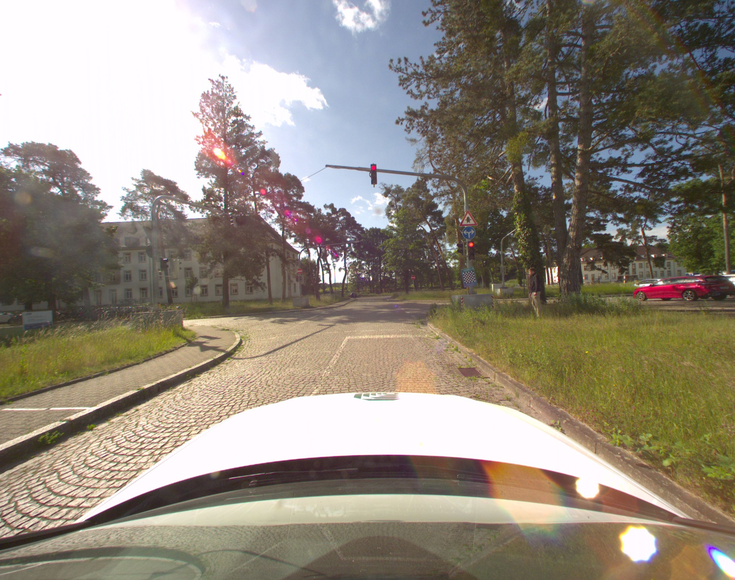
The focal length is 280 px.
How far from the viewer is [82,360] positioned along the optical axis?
19.5 feet

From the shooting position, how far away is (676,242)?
7910 centimetres

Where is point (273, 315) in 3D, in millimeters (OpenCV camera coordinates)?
(-7829, 2100, 21683)

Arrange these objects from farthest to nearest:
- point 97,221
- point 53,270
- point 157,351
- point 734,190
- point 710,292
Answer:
point 97,221
point 53,270
point 710,292
point 734,190
point 157,351

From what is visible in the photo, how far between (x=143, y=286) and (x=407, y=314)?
5909cm

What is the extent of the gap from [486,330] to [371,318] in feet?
27.6

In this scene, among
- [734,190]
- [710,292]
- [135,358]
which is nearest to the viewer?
[135,358]

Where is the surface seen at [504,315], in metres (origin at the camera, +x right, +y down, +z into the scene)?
(4.78, 0.98, 10.00)

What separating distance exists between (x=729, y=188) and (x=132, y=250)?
74.0 metres

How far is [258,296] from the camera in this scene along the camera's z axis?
5294 centimetres

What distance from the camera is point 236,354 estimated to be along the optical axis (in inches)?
313

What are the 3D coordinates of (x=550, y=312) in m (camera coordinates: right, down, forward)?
(6.19, 0.83, 9.57)

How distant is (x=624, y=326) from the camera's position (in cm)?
599

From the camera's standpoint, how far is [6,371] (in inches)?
207

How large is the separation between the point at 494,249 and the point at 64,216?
50.9 m

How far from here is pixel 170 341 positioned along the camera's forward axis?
29.5ft

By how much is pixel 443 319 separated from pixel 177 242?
47967 millimetres

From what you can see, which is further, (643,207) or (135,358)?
(643,207)

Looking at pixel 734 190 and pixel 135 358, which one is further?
pixel 734 190

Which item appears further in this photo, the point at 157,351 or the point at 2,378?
the point at 157,351

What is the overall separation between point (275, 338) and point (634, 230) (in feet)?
311

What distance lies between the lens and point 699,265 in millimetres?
74101

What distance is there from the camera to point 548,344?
15.9 ft
